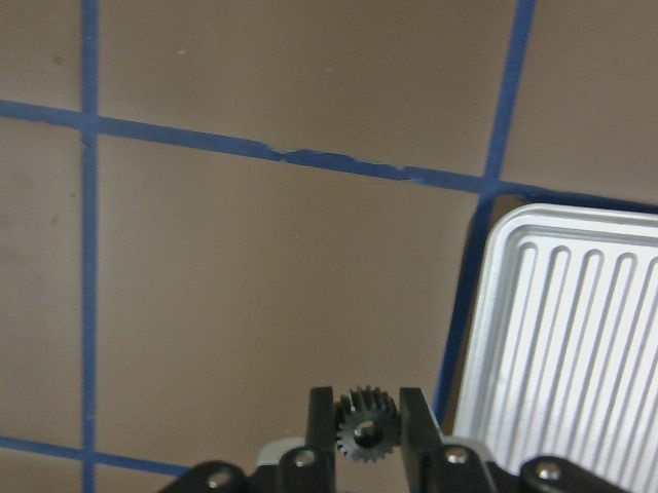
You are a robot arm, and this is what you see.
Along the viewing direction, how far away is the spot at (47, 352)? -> The spot at (47, 352) sits about 32.8 cm away.
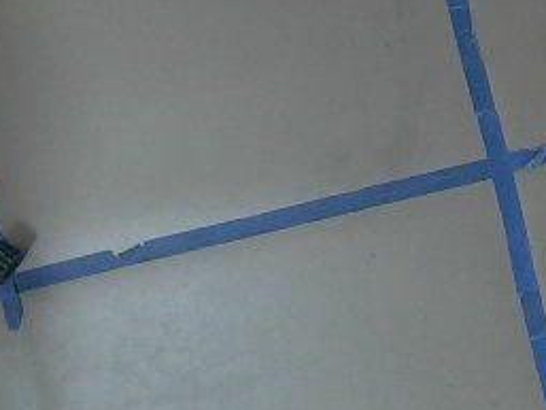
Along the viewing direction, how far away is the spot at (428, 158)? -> The spot at (428, 158) sits about 46.3 cm away.
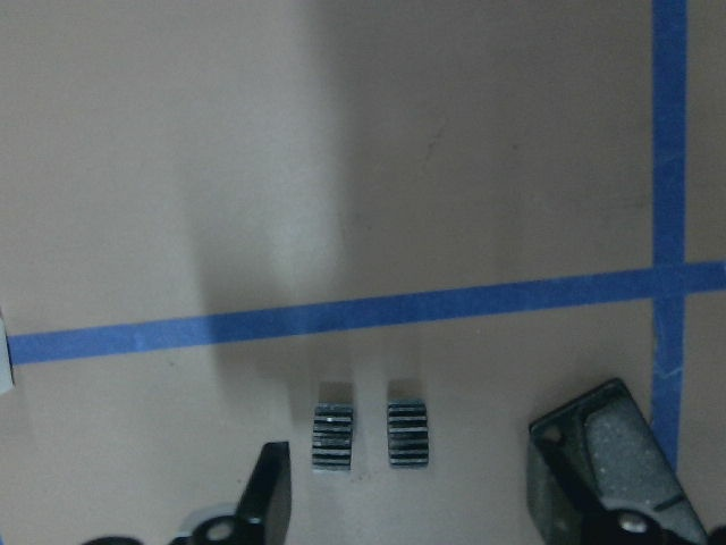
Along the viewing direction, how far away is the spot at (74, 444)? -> The spot at (74, 444) sits about 18.1 cm away.
